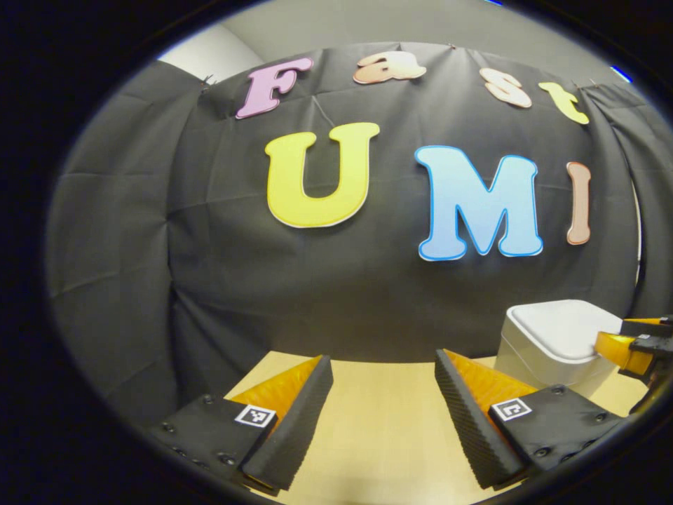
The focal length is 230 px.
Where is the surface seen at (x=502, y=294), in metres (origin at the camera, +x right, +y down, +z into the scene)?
(0.464, 0.138, 0.497)

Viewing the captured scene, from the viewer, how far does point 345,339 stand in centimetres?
61.7

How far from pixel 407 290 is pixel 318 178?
42.6 centimetres

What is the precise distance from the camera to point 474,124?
0.48 m

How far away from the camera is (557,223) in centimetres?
43.2

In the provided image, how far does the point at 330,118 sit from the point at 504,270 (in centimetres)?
73.3

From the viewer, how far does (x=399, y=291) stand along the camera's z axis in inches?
22.38

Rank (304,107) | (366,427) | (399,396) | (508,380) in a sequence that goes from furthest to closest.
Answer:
(304,107), (399,396), (366,427), (508,380)

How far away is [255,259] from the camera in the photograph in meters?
0.66

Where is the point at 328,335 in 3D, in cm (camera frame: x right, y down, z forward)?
(-3.2, 27.9, 62.8)

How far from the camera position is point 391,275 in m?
0.57

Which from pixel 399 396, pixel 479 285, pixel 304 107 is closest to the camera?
pixel 399 396

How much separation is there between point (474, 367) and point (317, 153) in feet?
2.17

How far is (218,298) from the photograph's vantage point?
0.71 metres

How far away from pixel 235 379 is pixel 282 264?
2.101 feet

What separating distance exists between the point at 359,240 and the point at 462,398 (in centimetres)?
52.3

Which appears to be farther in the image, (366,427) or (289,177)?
(289,177)

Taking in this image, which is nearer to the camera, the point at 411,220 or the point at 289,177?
the point at 411,220

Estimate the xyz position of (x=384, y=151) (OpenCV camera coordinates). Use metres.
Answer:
(0.121, -0.321, 0.555)

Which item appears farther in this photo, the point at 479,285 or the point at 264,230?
the point at 264,230

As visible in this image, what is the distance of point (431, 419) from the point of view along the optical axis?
34.6 centimetres

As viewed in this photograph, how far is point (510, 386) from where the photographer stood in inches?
2.72

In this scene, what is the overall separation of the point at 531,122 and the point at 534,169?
0.25m
